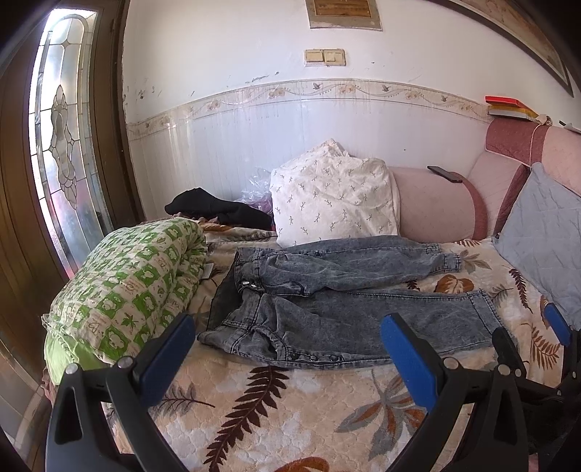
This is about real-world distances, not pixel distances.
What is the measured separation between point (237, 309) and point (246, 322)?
0.160 feet

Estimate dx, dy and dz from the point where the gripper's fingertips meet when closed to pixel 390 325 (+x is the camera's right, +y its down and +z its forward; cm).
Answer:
(5.3, 0.4, -3.0)

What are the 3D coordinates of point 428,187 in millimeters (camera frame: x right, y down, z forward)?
(509, -221, 661)

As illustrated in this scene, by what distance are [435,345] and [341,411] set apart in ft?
0.700

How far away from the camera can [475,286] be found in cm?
42.5

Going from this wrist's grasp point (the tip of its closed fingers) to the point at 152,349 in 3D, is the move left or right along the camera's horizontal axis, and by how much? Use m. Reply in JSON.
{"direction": "left", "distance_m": 0.056}

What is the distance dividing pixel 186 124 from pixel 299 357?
1.091 m

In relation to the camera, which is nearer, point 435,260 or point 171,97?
point 435,260

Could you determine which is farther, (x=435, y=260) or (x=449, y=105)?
(x=449, y=105)

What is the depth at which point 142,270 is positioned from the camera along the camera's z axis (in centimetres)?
32.8

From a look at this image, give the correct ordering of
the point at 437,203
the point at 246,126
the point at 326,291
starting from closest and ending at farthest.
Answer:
the point at 326,291 < the point at 437,203 < the point at 246,126

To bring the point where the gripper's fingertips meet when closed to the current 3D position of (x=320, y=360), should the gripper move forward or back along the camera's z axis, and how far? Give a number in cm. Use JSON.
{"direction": "forward", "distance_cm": 18.3}

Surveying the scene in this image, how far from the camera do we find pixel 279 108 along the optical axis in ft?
2.671

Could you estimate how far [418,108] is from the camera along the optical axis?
70.6 cm

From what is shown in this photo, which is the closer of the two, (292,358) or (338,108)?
(292,358)

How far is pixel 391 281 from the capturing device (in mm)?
472

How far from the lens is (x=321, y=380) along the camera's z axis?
0.302 metres

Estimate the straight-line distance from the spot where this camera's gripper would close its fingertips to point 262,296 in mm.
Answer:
328

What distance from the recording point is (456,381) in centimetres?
5.1

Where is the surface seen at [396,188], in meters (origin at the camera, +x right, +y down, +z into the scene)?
(0.366, -0.205, 0.662)

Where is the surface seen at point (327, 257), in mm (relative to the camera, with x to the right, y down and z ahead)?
(109, 20, 595)

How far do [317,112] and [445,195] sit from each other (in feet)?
1.981

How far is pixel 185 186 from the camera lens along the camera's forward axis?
1.048m

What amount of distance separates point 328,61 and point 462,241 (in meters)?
0.900

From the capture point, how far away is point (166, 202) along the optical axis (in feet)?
3.648

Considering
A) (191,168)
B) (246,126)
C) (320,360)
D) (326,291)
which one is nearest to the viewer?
(320,360)

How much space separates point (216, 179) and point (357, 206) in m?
0.713
